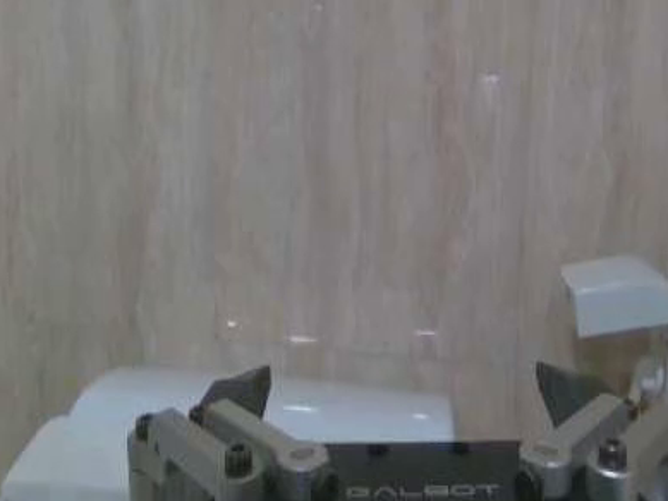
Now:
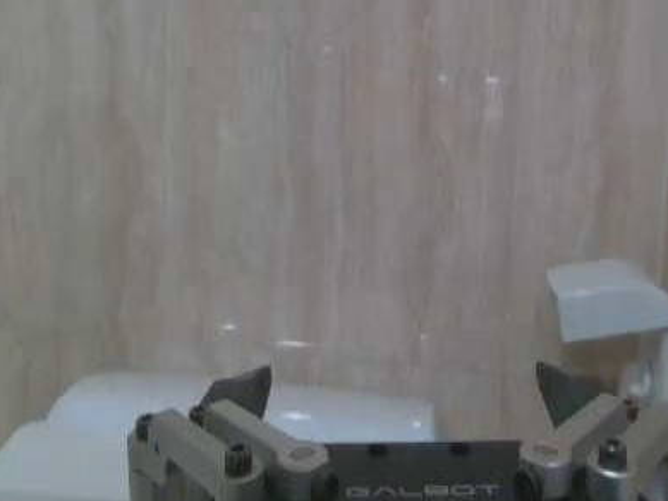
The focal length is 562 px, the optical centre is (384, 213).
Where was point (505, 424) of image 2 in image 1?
[518, 419]
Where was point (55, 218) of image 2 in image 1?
[73, 216]
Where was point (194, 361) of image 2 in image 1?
[211, 356]
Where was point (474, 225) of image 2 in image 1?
[488, 222]
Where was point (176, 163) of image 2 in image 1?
[192, 162]
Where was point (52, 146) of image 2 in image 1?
[69, 145]
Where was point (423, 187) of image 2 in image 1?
[437, 185]
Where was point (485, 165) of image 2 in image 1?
[498, 163]
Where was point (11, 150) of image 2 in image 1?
[28, 148]
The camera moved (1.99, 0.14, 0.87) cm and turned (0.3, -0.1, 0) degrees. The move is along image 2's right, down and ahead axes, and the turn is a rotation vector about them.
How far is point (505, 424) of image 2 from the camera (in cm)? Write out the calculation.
Match in image 1: (518, 419)
Lens distortion: small, but non-square pixels can throw off triangulation
Depth by eye ≈ 70.7 cm
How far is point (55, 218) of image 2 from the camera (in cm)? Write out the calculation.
Match in image 1: (73, 216)
Lens distortion: small
Corrected for the turn = (73, 216) rotated by (-0.3, 0.1, 0) degrees = (74, 219)
Parallax in x = 74 − 55 = 19 px
Pixels from centre = 74 − 384 = -310 px
Depth = (focal length × move right − pixels from centre × move ahead) ÷ parallax = (562 × 1.99 − (-310) × 0.87) ÷ 19 = (1118.38 − (-269.7)) ÷ 19 = 1388.08 ÷ 19 = 73.1 cm
